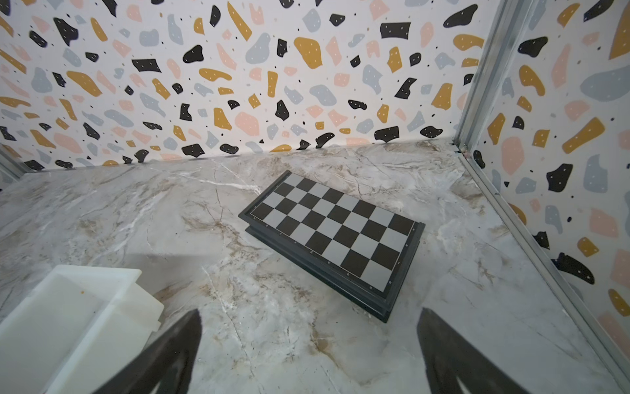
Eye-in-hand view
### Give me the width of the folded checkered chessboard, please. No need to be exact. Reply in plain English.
About 12 centimetres, judging by the image.

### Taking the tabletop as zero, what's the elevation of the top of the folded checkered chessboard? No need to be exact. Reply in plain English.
It reaches 4 centimetres.

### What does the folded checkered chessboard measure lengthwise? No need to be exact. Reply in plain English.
It comes to about 25 centimetres.

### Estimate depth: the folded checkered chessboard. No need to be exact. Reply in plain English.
28 centimetres from the camera.

